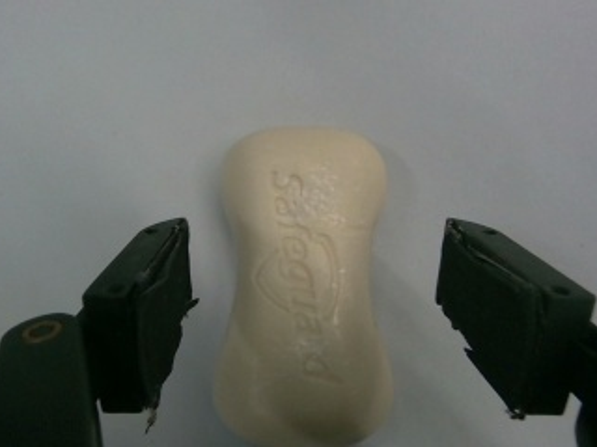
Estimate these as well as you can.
- Distance to the spot at (40, 114) exceeds distance to the spot at (228, 155) by how much in m? Just the number.
= 0.025
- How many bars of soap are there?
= One
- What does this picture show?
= It shows a cream soap bar on a pale surface, between the dark fingers of a gripper.
- how far away is the cream soap bar seen at (306, 287) from the camera in this shot
I need it in m. Just the number.
= 0.108
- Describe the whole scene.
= A cream-coloured bar of soap with a narrow middle and raised "safeguard" lettering lies on a plain, pale grey-white surface. Dark gripper fingers with worn, ragged edges reach in from the left and right, with the soap between them. Nothing else is on the surface.
